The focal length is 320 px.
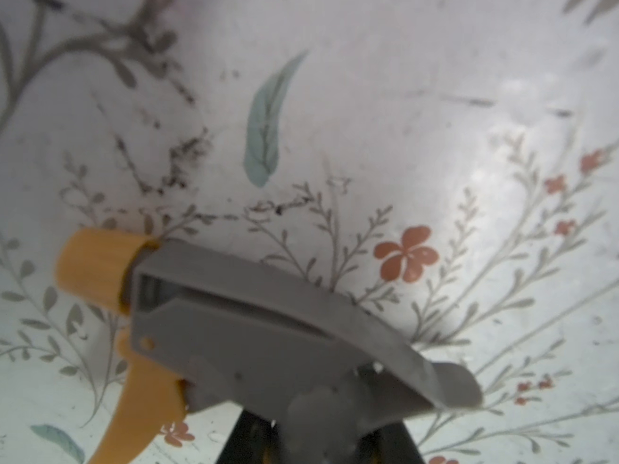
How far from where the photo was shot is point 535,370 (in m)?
0.084

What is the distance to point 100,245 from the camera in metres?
0.066

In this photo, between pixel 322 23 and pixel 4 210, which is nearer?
pixel 322 23

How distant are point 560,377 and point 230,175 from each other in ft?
0.327

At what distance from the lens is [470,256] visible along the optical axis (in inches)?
2.72

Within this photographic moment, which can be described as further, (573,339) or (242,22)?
(573,339)

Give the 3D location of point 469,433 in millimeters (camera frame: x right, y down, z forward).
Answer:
(52, 60, 100)

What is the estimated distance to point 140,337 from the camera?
0.238ft

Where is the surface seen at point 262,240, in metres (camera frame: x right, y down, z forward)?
(-0.011, 0.002, 0.073)

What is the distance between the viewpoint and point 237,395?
0.076 meters

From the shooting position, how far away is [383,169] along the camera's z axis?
62 millimetres

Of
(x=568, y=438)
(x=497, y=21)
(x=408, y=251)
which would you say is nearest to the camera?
(x=497, y=21)

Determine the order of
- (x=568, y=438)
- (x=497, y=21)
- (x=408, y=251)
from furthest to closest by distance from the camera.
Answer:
1. (x=568, y=438)
2. (x=408, y=251)
3. (x=497, y=21)

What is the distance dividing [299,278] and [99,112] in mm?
52

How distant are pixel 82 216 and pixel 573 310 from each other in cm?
11.7

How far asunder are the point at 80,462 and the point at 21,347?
0.067 meters

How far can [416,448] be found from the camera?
0.072 m

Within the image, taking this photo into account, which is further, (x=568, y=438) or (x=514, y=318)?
(x=568, y=438)

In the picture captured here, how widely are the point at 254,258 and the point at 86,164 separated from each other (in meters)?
0.040

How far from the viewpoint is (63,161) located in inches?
2.70

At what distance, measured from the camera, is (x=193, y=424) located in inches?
4.46

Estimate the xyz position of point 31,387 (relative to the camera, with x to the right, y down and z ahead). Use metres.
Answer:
(-0.095, 0.050, 0.112)

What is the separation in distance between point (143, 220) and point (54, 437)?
0.369 feet
